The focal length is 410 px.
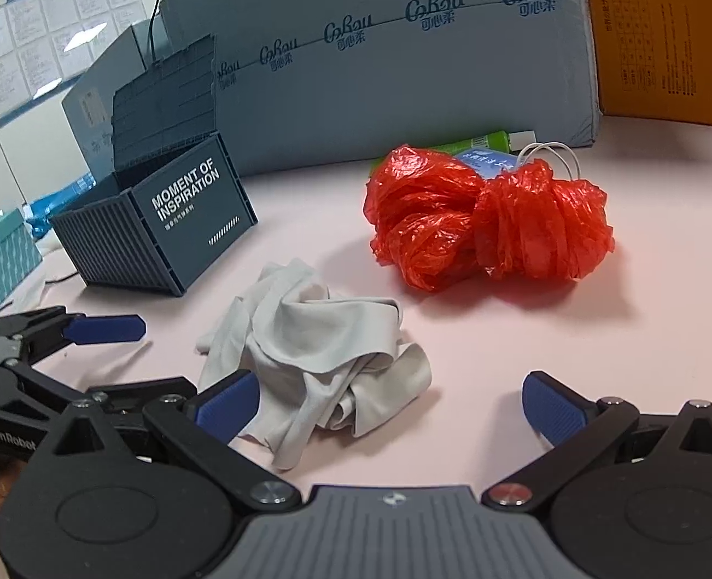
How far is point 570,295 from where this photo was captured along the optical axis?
183 millimetres

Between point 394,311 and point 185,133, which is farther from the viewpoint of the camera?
point 185,133

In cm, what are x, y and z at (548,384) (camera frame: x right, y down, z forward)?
(6.0, 3.0, 11.5)

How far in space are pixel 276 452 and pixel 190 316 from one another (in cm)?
15.6

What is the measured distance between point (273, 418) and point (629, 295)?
182 mm

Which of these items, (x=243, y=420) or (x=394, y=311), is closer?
(x=243, y=420)

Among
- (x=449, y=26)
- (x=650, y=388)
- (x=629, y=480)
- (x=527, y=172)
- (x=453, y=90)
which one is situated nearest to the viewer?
(x=629, y=480)

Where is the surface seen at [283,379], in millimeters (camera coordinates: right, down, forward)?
(-32, 39, 173)

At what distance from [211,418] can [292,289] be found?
0.107 meters

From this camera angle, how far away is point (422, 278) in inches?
7.91

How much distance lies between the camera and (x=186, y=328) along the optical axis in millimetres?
267

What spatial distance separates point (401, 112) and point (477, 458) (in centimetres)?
33.2

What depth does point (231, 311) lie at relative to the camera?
0.743 ft

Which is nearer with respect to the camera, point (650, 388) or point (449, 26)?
point (650, 388)

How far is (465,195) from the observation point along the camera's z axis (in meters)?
0.200

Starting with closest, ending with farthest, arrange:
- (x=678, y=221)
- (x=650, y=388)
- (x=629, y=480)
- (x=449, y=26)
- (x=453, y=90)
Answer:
(x=629, y=480) → (x=650, y=388) → (x=678, y=221) → (x=449, y=26) → (x=453, y=90)

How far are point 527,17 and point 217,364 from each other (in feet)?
1.118

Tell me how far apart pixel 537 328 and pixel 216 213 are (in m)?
0.273

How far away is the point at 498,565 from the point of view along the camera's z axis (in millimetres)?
39

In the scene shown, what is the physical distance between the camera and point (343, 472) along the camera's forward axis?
0.147 metres

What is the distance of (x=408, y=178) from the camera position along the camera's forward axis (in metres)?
0.200

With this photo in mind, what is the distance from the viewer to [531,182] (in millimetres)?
162

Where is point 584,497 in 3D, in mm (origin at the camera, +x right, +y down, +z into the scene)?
(33, 31, 47)
